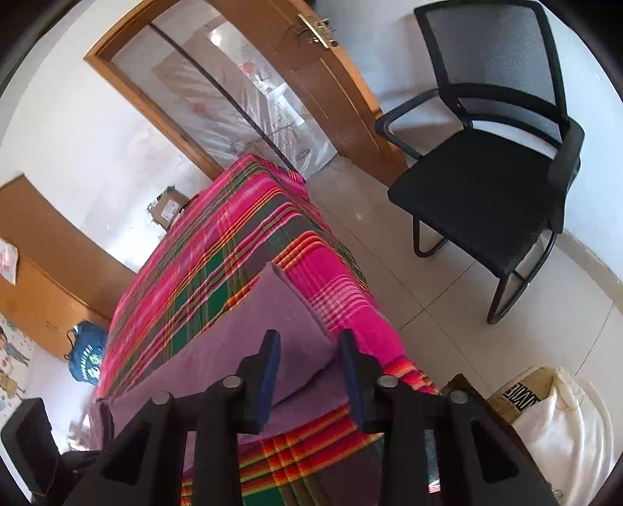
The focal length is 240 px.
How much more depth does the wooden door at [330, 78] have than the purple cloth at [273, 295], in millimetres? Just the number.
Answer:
563
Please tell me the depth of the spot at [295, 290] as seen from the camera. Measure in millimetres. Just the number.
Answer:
165
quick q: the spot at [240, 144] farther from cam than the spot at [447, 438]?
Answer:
Yes
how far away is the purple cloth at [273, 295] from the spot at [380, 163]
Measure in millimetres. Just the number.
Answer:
1148
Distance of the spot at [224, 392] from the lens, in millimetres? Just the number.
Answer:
71
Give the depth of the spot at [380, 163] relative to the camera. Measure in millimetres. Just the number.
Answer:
1086
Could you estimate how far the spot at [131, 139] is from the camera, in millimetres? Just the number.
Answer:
991
